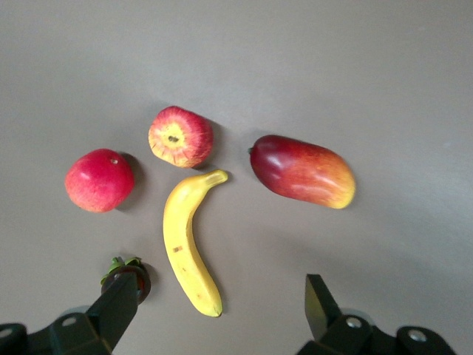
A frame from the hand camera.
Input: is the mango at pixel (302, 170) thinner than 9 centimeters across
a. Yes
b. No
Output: a
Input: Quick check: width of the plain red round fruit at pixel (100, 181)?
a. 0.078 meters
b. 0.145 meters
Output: a
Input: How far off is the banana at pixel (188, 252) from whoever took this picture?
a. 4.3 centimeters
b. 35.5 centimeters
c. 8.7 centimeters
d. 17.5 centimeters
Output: b
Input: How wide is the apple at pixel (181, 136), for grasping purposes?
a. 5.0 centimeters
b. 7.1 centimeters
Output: b
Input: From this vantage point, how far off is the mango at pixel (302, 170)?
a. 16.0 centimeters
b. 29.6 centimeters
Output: b
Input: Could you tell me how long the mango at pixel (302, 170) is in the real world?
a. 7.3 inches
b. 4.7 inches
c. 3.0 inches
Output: b
